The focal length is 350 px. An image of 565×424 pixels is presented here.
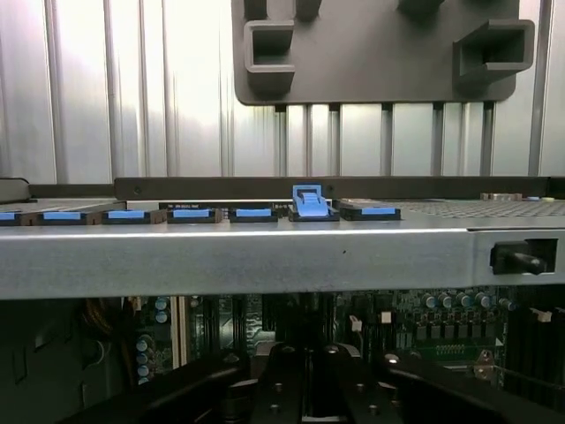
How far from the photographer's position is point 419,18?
0.821 ft

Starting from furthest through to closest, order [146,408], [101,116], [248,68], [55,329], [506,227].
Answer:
[101,116] > [248,68] > [55,329] > [506,227] > [146,408]

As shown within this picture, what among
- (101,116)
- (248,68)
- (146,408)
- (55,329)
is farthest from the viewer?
(101,116)

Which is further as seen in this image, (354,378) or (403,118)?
(403,118)

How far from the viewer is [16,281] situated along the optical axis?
3.50 inches

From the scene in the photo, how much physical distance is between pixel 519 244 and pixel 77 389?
0.216m

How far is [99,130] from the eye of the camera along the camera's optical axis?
25.1 cm

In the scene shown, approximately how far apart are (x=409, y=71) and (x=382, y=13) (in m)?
0.045

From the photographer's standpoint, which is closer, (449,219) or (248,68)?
(449,219)

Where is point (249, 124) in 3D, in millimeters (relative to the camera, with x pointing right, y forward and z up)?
(-24, 257, 68)

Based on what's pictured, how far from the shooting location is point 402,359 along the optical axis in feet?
0.340

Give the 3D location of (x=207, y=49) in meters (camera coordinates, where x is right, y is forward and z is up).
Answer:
(-0.054, 0.251, 0.121)

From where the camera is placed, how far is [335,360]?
106 mm

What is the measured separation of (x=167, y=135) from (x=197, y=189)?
4.8 cm

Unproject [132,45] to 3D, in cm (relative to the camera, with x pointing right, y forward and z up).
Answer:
(-10.7, 24.8, 12.3)

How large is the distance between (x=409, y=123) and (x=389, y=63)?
46 mm

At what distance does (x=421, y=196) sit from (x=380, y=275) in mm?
177

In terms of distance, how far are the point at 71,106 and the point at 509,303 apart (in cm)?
34.8

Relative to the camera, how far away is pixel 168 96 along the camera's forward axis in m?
0.252

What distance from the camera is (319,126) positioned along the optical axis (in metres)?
0.259

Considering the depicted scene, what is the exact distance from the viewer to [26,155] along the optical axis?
9.80 inches

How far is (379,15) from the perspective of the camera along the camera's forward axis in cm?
24.9

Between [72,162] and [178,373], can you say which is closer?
[178,373]
